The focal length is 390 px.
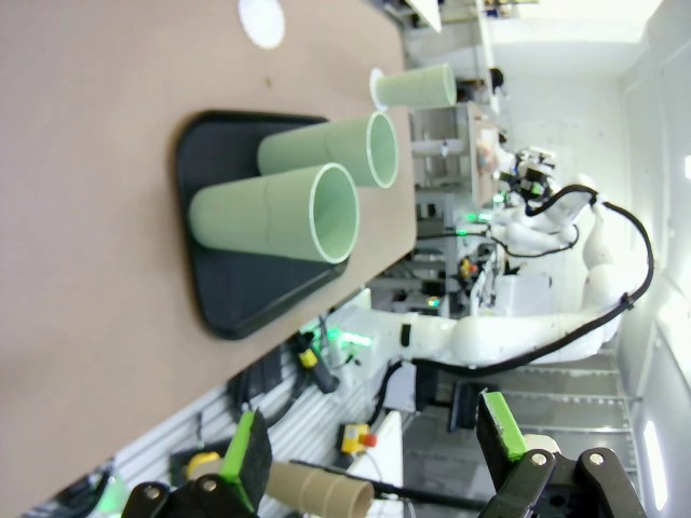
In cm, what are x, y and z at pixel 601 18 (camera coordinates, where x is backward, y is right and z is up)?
(-261.4, 242.4, 235.3)

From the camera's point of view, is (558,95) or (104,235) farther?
(558,95)

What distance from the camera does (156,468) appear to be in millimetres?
499

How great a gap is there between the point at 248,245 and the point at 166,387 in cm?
17.3

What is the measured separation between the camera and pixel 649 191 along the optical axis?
3.53 metres

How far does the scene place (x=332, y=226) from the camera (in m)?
0.38

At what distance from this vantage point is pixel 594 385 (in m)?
3.93

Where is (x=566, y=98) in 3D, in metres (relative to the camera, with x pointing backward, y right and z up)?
(-3.913, 2.632, 2.011)

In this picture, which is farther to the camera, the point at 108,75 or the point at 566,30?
the point at 566,30

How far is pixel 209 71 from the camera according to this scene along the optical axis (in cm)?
39.0

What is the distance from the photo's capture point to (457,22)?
297.9cm

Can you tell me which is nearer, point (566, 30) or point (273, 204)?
point (273, 204)

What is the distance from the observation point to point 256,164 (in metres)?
0.47

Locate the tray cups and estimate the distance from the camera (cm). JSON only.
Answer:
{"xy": [275, 210], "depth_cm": 32.0}

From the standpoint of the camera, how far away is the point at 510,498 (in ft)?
0.30

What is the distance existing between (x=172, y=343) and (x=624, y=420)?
15.592 feet

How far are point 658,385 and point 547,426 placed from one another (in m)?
1.32

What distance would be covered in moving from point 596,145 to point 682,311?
7.450ft
